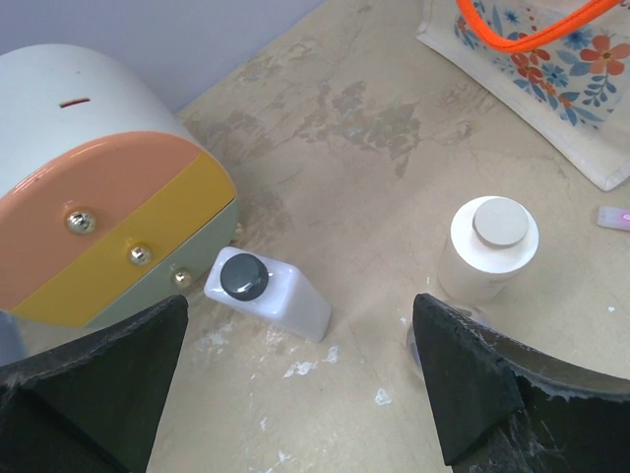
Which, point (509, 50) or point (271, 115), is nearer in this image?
point (509, 50)

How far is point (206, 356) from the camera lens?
18.12 inches

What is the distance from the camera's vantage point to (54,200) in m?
0.285

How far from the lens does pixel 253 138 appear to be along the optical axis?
1.852 feet

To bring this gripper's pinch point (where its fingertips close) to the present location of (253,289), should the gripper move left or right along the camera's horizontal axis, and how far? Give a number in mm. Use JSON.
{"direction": "left", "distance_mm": 42}

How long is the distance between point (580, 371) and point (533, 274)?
38.7 cm

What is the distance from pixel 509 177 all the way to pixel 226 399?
1.397 feet

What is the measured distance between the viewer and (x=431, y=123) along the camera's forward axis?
1.681ft

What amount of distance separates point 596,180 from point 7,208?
56.9cm

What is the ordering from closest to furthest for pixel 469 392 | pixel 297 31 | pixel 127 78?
1. pixel 469 392
2. pixel 127 78
3. pixel 297 31

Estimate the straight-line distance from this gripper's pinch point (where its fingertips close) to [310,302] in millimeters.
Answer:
202

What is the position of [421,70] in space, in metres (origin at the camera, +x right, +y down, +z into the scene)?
(0.147, -0.243, 0.548)

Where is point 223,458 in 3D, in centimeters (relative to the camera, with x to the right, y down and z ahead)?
(-10.5, 23.9, 41.5)

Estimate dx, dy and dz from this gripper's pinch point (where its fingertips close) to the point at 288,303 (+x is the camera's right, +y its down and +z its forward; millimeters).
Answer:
(-16, 24, 152)

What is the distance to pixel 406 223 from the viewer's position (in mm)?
470

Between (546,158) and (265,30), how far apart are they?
18.24 inches

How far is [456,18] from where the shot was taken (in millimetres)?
498

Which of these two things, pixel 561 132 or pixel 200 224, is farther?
pixel 561 132

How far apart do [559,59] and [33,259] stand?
20.62 inches

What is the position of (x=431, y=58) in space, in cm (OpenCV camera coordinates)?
(16.2, -26.2, 55.1)

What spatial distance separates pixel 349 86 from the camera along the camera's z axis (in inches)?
22.18

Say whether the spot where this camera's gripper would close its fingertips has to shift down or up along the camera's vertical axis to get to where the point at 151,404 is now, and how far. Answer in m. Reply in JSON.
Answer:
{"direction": "down", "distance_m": 0.025}

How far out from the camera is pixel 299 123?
55.7 centimetres

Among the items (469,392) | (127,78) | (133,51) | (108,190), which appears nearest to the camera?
(469,392)

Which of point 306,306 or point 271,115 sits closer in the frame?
point 306,306

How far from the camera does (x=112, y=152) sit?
0.292m

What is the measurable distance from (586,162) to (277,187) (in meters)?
0.380
